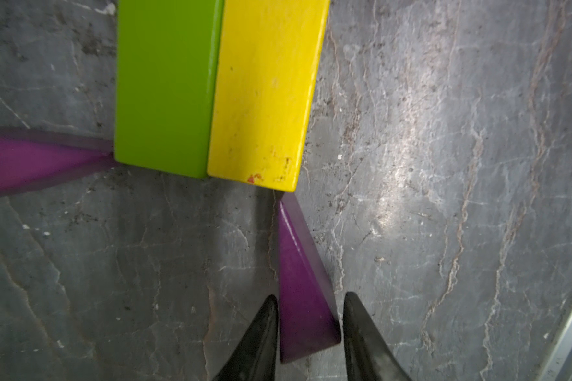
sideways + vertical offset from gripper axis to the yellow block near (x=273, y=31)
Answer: It's 1.1 centimetres left and 9.7 centimetres up.
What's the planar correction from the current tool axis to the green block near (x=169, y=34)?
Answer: The gripper should go 4.0 centimetres left and 9.6 centimetres up.
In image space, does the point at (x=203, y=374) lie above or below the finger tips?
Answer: In the frame, the point at (x=203, y=374) is below the finger tips.
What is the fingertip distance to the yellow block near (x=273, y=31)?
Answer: Looks like 9.8 centimetres.
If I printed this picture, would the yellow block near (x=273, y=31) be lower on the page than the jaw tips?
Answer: No.
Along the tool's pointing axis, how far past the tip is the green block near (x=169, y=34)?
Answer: 1.0 centimetres forward.
